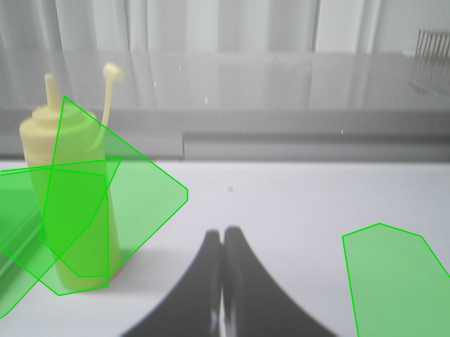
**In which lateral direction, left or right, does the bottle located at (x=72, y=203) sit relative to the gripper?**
left

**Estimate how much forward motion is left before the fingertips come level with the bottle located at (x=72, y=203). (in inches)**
6.6

